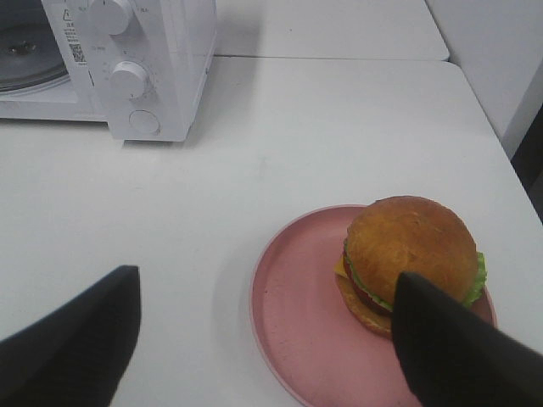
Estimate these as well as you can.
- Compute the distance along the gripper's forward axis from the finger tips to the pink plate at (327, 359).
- 16.8 centimeters.
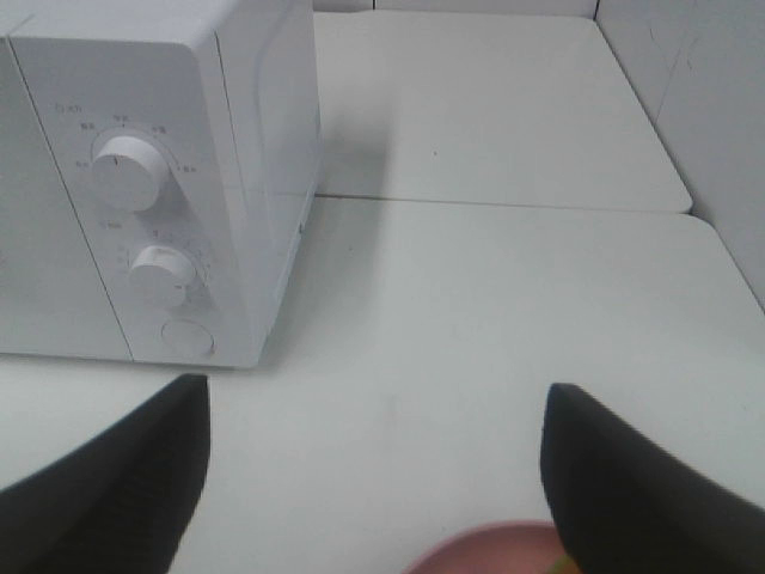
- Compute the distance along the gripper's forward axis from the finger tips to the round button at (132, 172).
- 21.1 centimeters.
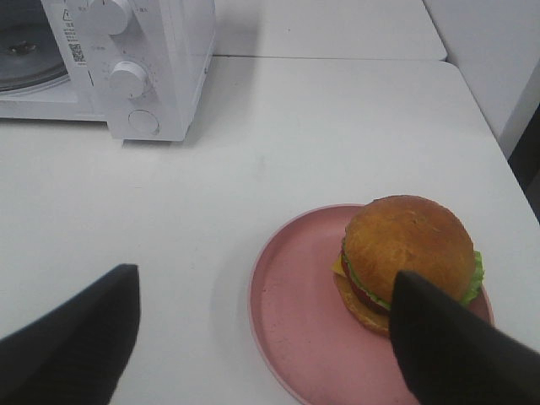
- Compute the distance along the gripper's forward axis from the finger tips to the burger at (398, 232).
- 18.2 centimeters.
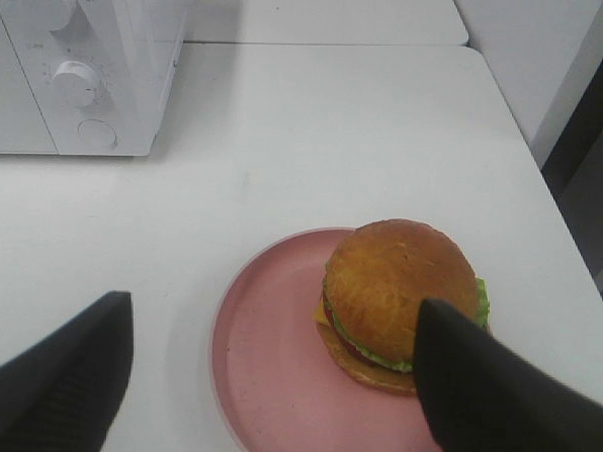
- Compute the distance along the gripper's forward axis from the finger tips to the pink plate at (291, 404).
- 17.6 centimeters.
